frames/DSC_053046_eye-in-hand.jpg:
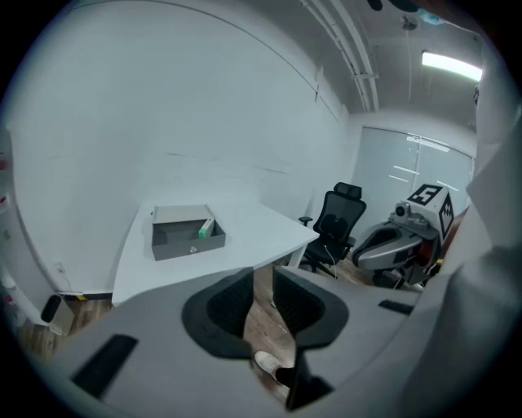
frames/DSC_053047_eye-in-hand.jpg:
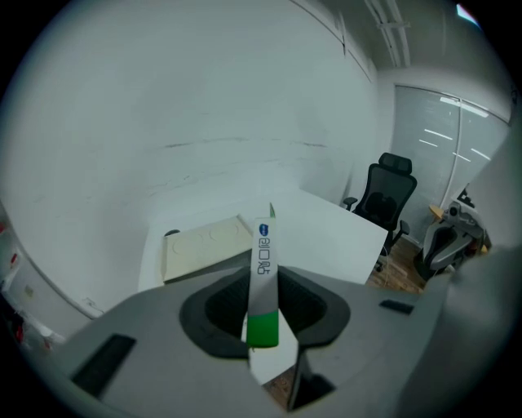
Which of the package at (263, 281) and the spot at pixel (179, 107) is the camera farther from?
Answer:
the spot at pixel (179, 107)
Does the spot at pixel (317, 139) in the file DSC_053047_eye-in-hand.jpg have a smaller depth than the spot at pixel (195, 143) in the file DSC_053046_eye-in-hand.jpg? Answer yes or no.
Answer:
no
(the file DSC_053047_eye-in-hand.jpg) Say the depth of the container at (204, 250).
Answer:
~25.9 centimetres
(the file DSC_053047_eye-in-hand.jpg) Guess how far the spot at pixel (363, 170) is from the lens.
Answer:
~148.0 centimetres
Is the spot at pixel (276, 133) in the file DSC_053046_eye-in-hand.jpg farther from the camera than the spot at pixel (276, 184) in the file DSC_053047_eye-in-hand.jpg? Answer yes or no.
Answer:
yes
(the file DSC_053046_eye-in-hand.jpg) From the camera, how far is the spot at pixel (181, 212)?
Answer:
~44.8 centimetres
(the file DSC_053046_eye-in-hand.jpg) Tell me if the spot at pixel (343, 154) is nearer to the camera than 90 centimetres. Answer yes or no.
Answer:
no
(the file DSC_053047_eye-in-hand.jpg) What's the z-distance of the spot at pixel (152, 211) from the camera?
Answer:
~40.4 centimetres
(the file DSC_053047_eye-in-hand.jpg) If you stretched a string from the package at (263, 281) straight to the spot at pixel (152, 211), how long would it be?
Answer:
~55.7 centimetres
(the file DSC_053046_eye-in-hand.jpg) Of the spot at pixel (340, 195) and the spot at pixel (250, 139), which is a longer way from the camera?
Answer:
the spot at pixel (340, 195)
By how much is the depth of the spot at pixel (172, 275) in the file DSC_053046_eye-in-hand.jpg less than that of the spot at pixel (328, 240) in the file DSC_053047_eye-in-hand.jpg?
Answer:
14.0 centimetres
